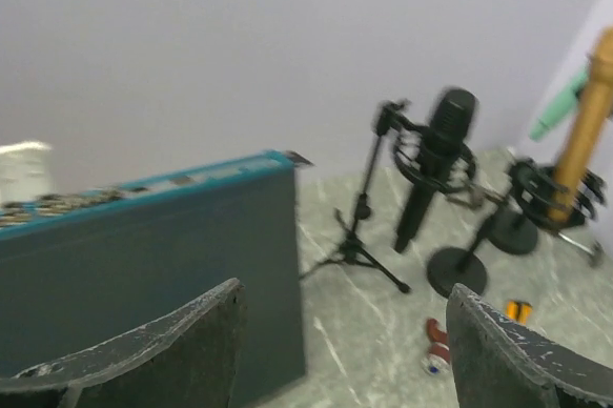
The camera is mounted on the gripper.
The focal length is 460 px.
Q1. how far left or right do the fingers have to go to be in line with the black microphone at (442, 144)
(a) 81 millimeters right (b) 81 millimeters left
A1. (a)

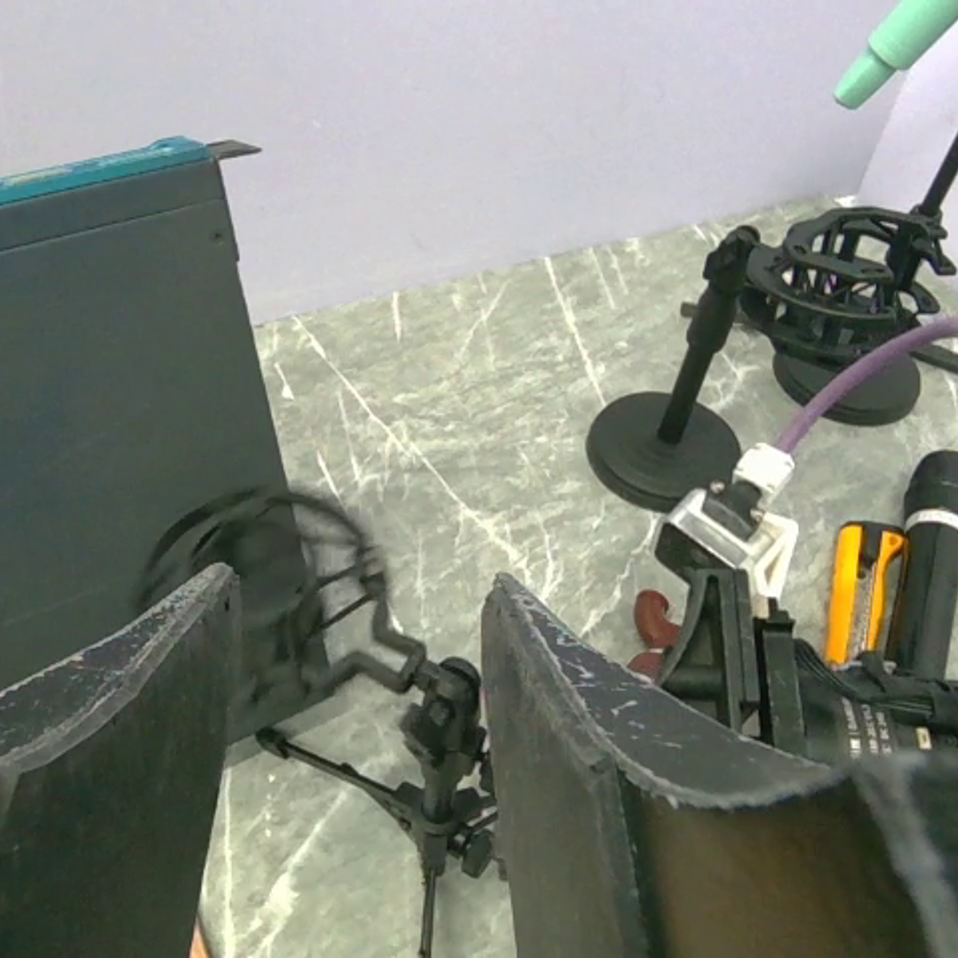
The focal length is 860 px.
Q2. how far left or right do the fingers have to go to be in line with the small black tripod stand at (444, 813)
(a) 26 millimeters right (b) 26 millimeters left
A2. (a)

